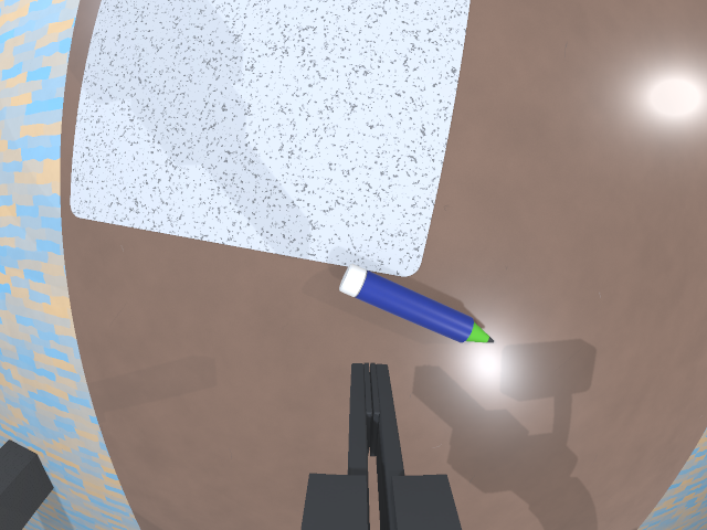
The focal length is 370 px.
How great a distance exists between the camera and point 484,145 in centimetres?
20.9

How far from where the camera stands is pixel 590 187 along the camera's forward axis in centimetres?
21.4

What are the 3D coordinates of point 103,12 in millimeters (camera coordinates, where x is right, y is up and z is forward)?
(-180, 183, 179)

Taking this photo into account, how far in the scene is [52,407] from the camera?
1032 millimetres

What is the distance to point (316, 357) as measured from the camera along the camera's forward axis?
0.248 meters

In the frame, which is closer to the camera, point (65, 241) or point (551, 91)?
point (551, 91)

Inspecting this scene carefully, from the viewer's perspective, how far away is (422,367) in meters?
0.249

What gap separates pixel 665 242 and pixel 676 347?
0.370 feet

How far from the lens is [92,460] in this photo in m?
1.100

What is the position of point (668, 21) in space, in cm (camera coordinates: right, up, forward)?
(25.6, 19.6, 17.3)

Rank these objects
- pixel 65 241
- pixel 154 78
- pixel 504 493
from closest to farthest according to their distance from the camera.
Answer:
pixel 154 78
pixel 65 241
pixel 504 493

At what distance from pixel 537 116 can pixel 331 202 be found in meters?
0.143

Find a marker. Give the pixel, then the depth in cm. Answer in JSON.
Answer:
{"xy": [411, 306], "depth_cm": 21.7}

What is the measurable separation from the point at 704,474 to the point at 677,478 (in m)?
0.342

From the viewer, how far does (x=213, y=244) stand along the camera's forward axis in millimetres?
227

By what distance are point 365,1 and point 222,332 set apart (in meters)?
0.237

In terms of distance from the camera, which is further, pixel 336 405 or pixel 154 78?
pixel 336 405

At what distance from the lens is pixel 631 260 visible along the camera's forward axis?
0.227 m
